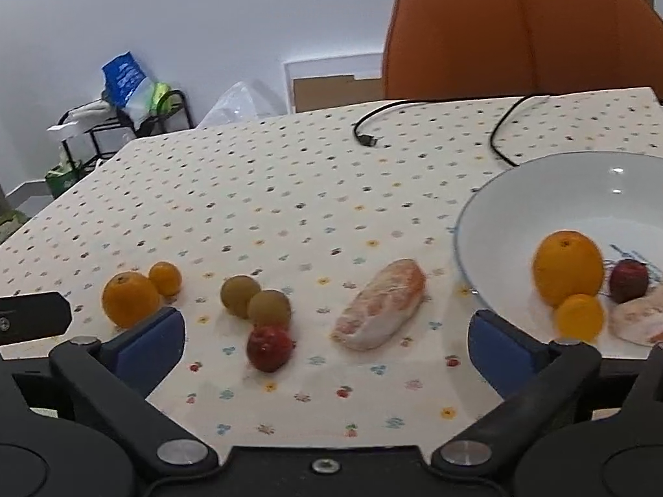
How broad is the peeled pomelo segment? Use a full sentence.

For the peeled pomelo segment, the width is 30 millimeters.

What depth would a depth sensor at the camera report for the peeled pomelo segment? Use a full sentence.

The camera sees the peeled pomelo segment at a depth of 242 millimeters.

Range to the red plum? Use a full sentence.

From the lens, the red plum is about 235 millimeters away.

